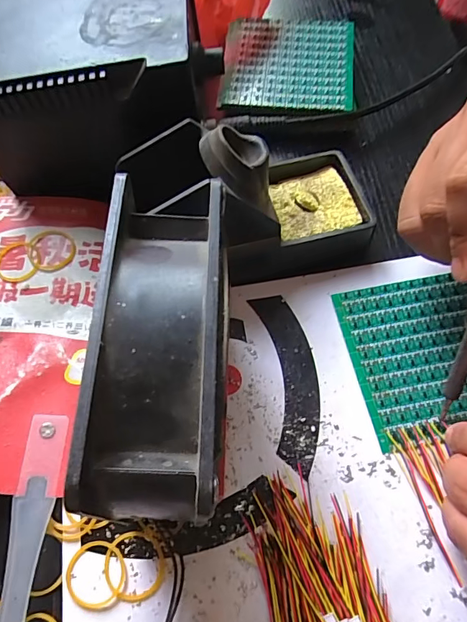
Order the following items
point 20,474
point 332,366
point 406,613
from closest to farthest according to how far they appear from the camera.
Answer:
point 406,613 → point 20,474 → point 332,366

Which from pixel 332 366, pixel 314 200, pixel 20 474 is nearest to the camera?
pixel 20 474

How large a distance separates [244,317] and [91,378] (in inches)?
6.22

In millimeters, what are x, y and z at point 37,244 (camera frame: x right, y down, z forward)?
(-131, -43, 283)

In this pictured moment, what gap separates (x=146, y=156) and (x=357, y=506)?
227 millimetres

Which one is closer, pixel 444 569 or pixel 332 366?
pixel 444 569

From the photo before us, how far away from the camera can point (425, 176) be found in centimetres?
22.1

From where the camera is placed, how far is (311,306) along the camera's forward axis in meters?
0.271

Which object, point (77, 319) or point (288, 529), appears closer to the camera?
point (288, 529)

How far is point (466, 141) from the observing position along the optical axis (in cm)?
20.2

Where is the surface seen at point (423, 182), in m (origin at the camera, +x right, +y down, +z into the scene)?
(0.093, -0.062, 0.221)

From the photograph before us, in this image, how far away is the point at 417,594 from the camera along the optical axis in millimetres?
194

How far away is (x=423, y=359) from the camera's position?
0.253 meters

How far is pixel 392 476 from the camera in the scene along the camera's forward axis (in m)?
0.221

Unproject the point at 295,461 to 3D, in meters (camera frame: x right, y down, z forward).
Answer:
(0.034, 0.084, 0.225)

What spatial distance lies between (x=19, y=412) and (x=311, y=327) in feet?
0.589

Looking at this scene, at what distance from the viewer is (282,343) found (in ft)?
0.854

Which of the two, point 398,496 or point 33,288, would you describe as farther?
point 33,288

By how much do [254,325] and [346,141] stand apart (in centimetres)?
17.0

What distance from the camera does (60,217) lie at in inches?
11.63

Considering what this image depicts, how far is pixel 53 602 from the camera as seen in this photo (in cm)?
19.0

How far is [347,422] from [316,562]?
76 millimetres

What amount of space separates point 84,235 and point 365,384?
20.6cm
